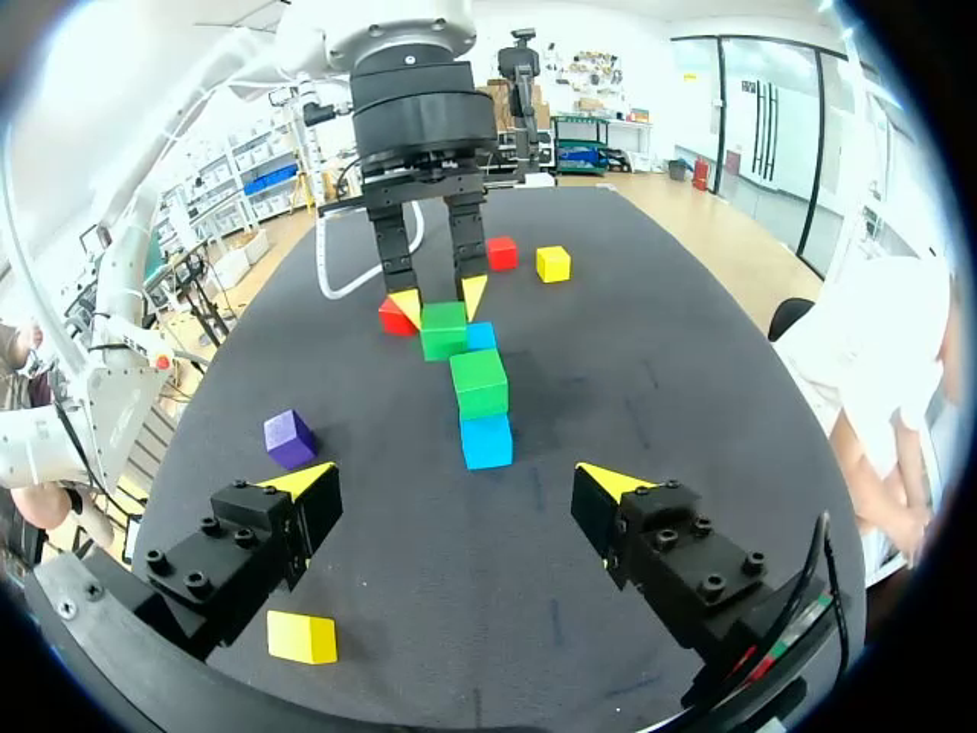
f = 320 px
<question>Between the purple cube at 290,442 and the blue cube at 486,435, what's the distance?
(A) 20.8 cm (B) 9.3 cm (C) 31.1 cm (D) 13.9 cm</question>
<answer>D</answer>
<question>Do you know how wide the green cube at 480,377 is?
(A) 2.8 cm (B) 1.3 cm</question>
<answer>A</answer>
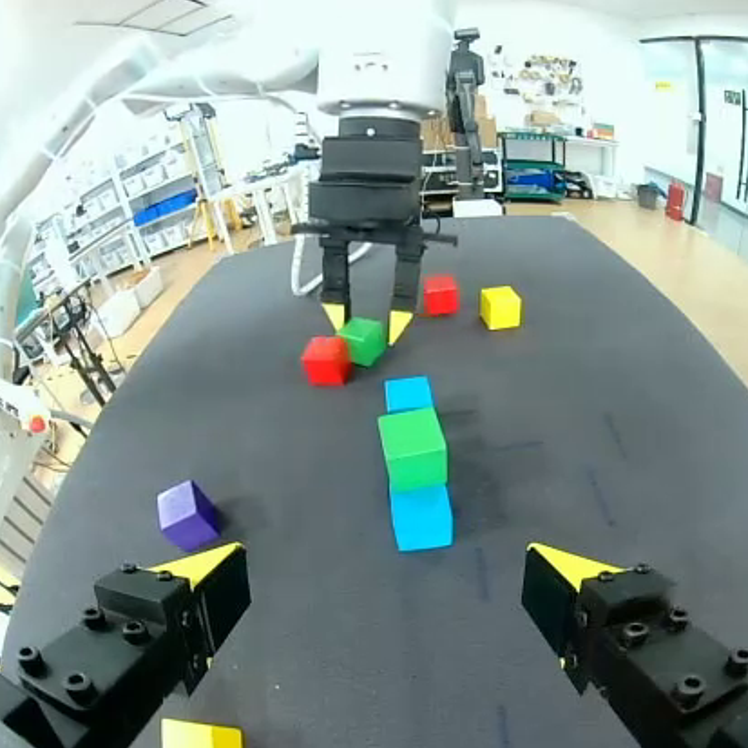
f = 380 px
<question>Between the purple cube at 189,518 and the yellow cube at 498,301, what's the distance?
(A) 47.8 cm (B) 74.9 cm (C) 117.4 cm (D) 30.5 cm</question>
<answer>D</answer>
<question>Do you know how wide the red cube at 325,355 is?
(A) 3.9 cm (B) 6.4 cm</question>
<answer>A</answer>
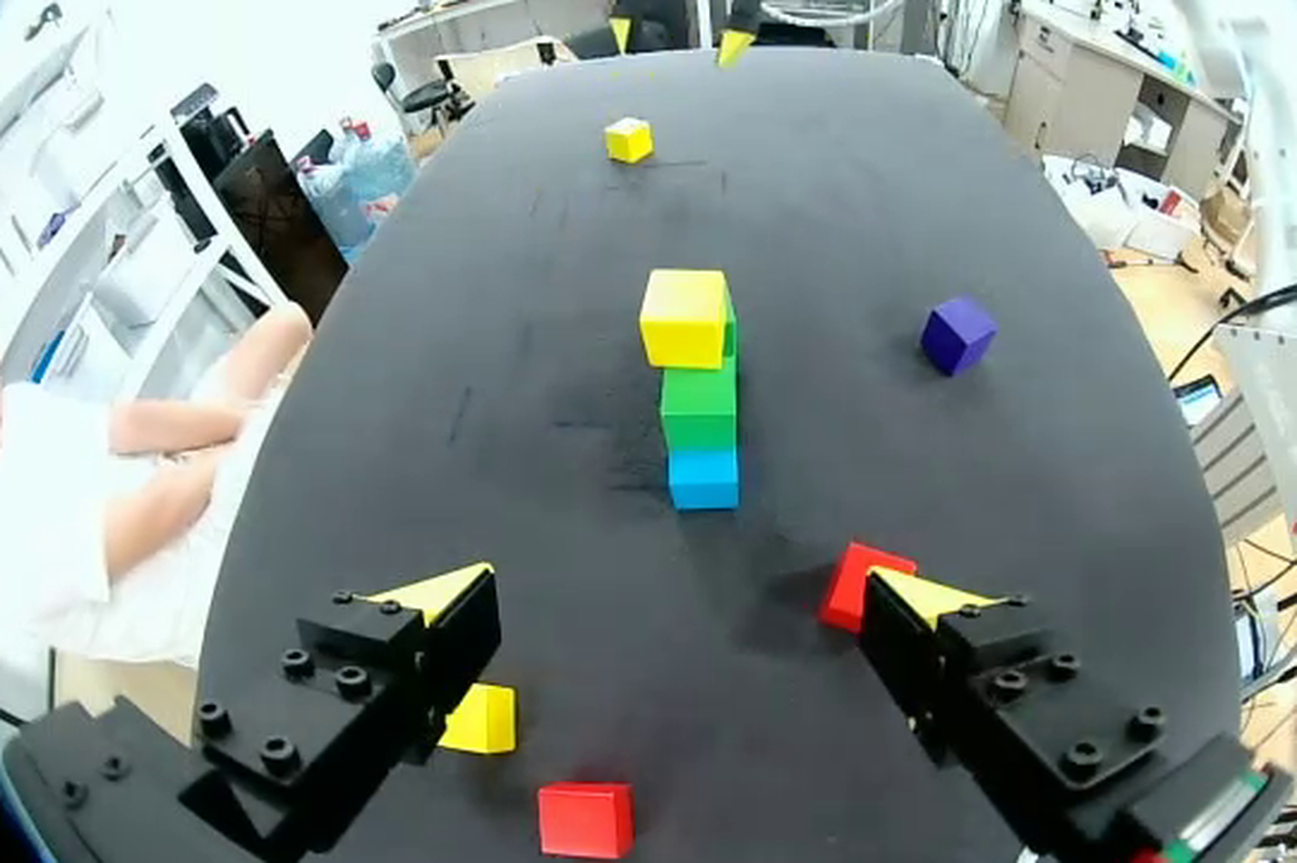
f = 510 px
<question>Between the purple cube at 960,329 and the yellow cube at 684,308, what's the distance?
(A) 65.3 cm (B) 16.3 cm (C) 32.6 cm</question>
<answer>B</answer>
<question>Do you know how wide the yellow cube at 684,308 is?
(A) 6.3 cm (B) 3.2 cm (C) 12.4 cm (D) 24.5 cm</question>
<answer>B</answer>
